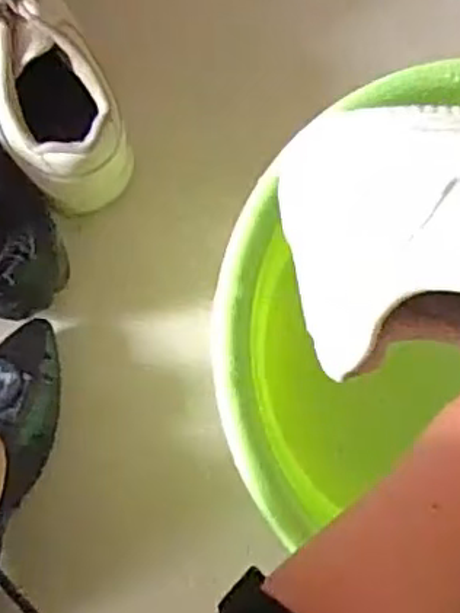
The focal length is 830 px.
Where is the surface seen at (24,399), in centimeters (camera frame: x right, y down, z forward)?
(-14.1, 6.4, 56.7)

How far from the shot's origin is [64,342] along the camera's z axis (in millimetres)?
603

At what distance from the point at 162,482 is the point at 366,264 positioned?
1.199 ft

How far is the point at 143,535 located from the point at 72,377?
0.128 m

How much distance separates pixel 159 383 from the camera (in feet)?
2.056

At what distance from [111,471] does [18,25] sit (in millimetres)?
322

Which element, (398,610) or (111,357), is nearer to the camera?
(398,610)

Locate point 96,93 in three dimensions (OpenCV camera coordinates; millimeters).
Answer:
(-91, -146, 563)

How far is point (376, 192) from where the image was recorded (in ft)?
1.006

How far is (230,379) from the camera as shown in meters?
0.479

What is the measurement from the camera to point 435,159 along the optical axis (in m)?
0.308

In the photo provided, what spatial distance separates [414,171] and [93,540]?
0.402 m

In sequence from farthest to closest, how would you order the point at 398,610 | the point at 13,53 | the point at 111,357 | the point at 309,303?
the point at 111,357
the point at 13,53
the point at 309,303
the point at 398,610

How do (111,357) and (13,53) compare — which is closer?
(13,53)

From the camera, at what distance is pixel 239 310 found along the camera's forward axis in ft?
1.590

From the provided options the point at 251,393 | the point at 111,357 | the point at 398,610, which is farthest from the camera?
the point at 111,357

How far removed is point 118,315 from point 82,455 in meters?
0.109

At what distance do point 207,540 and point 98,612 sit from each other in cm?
9.4

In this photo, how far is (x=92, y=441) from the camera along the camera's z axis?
60.5cm

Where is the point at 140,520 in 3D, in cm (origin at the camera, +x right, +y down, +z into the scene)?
(-6.6, 15.9, 61.5)

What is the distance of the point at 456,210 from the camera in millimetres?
290

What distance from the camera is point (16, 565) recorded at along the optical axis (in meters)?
0.568
